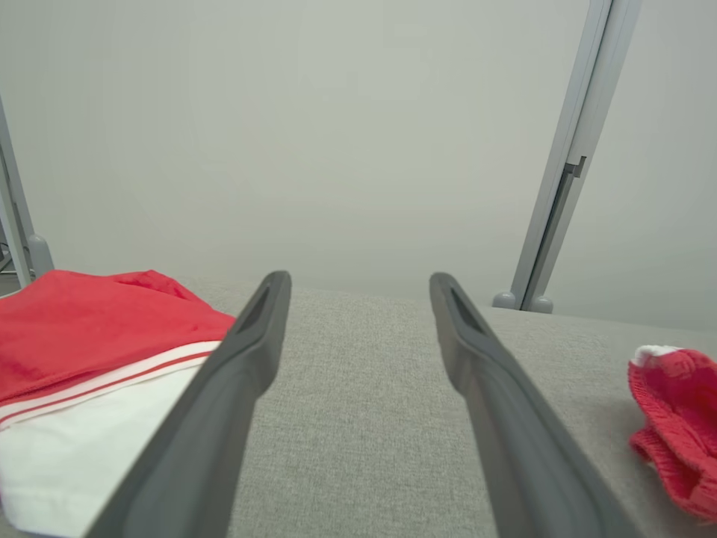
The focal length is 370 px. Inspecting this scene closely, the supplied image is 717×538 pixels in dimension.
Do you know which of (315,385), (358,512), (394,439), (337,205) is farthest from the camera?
(337,205)

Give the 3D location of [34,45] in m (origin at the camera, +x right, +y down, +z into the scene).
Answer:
(-0.551, -0.380, 0.604)

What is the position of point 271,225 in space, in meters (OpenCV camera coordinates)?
(-0.161, -0.083, 0.695)

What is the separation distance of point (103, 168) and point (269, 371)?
0.79 meters

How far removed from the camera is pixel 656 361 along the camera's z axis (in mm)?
226

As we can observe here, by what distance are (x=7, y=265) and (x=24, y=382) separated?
1.23 metres

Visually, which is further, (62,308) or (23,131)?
(23,131)

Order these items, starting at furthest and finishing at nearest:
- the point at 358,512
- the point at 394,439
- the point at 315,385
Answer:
the point at 315,385
the point at 394,439
the point at 358,512

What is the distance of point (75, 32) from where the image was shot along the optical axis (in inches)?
23.09

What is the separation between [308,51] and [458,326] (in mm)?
601

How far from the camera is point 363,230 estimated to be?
2.223 feet

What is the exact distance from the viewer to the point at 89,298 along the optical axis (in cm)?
28.5

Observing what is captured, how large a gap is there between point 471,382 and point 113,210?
83.0 cm

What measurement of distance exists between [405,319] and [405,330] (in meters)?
0.02

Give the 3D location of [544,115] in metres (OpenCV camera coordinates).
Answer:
(0.294, -0.243, 0.557)

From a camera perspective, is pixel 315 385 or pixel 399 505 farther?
pixel 315 385

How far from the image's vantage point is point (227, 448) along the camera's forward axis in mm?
65

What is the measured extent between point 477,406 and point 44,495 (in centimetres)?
21.3

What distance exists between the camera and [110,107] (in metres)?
0.64

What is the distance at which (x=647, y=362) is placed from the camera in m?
0.23

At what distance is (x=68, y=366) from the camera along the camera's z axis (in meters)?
0.23

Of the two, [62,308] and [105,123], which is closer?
[62,308]

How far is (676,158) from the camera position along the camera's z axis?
55.6 centimetres
